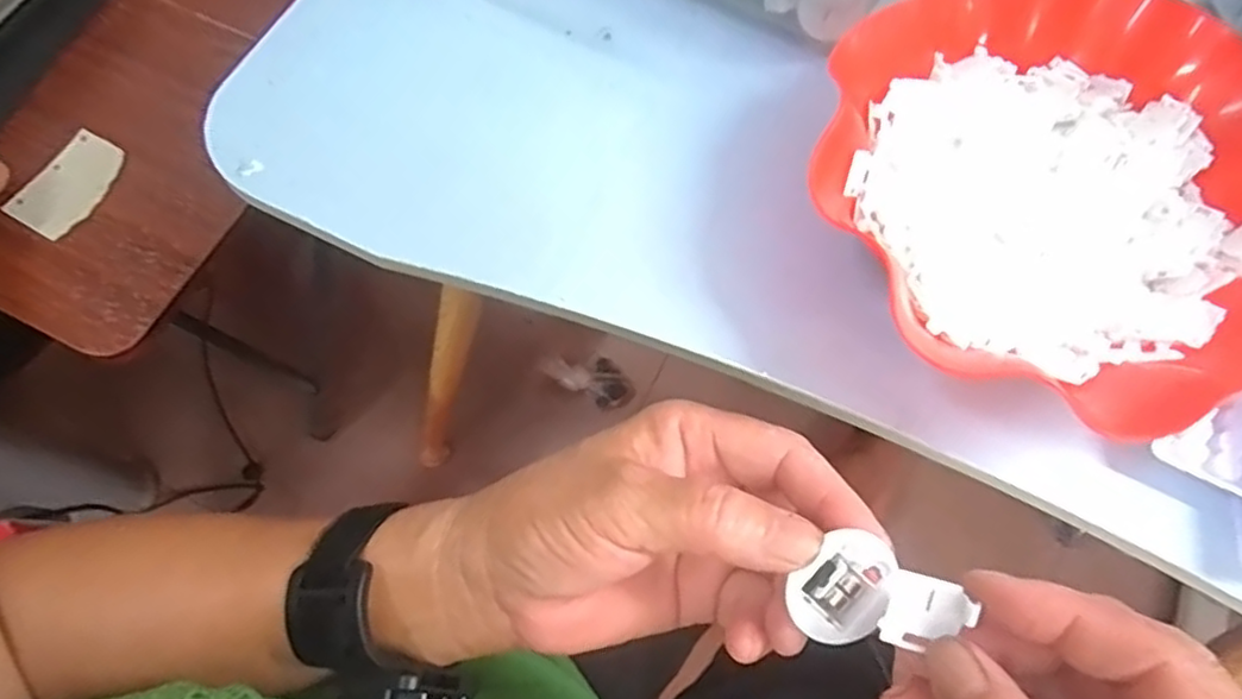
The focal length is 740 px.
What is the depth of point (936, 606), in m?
0.187
